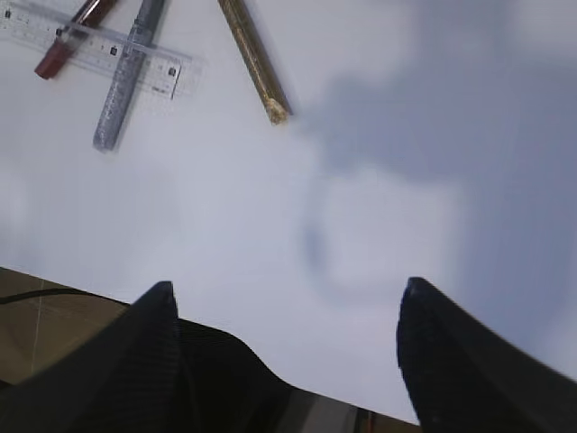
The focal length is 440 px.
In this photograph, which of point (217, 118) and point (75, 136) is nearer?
point (217, 118)

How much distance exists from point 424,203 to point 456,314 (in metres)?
0.202

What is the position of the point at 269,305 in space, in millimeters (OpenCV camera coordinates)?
(-15, 77, 321)

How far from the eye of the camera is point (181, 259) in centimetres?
33.7

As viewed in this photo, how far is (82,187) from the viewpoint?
0.356 meters

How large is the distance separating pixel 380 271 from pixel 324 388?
94 mm

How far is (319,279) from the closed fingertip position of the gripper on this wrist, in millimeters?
193

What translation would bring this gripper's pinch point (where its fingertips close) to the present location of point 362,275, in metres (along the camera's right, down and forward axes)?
(0.051, 0.027, 0.181)

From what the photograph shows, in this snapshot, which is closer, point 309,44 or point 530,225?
point 530,225

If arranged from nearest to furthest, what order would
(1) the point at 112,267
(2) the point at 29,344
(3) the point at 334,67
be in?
(3) the point at 334,67, (1) the point at 112,267, (2) the point at 29,344

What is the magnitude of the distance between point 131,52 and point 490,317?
30.7cm

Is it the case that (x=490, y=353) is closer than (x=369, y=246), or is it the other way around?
(x=490, y=353)

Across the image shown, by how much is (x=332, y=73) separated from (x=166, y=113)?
12.8cm

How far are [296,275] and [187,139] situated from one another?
0.421 feet

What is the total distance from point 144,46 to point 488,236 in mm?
272

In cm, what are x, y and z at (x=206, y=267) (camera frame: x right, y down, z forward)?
(-6.3, 5.1, 33.2)

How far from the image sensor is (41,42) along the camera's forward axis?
34.7cm

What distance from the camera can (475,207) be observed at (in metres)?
0.282

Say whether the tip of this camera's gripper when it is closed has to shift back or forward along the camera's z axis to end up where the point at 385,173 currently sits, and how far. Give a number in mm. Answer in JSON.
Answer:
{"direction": "forward", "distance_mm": 174}

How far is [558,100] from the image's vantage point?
0.874ft

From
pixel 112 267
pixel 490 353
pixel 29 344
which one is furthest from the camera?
pixel 29 344

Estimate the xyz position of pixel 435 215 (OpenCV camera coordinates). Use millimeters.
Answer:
(95, 10, 288)

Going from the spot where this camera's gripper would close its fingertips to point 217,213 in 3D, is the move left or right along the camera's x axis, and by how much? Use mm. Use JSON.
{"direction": "left", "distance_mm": 52}

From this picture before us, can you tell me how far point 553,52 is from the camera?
26.6 centimetres

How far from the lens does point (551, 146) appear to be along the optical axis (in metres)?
0.269

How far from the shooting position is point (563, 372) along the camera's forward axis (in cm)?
27.4

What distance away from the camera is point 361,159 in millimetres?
298
